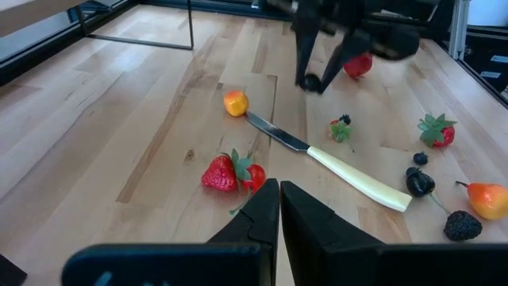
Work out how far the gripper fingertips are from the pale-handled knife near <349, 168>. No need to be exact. About 18cm.
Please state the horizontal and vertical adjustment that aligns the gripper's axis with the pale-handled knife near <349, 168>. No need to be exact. 9cm to the right; 6cm down.
